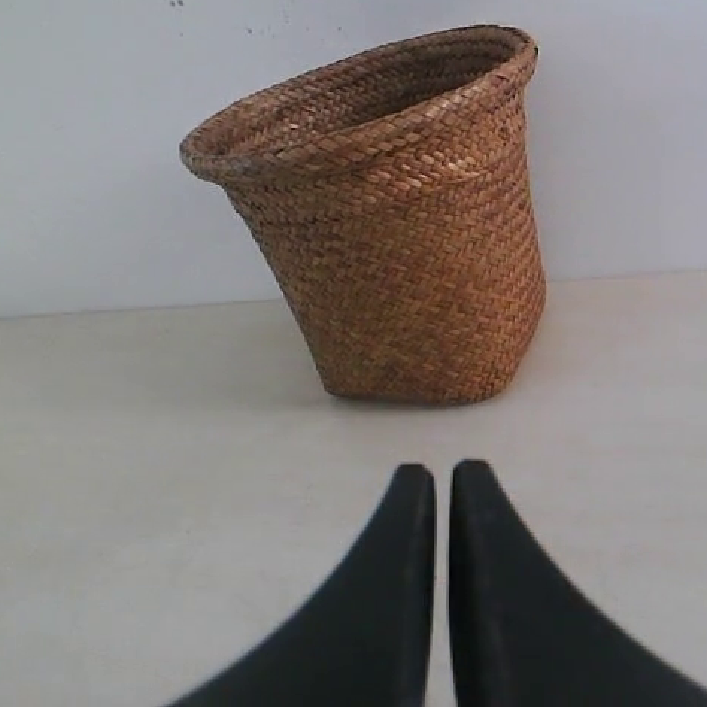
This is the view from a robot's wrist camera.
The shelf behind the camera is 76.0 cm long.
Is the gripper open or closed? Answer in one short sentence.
The gripper is nearly closed, with a narrow gap between its fingers.
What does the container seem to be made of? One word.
Wicker
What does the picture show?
A brown woven basket with a slanted rim stands on a pale surface in front of a white wall, with two dark gripper fingers in the foreground.
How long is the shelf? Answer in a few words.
76.0 cm
Determine the length of the basket at (385, 217). Measure in mm. Use a full sentence.
The longest visible dimension of the basket at (385, 217) is 308 mm.
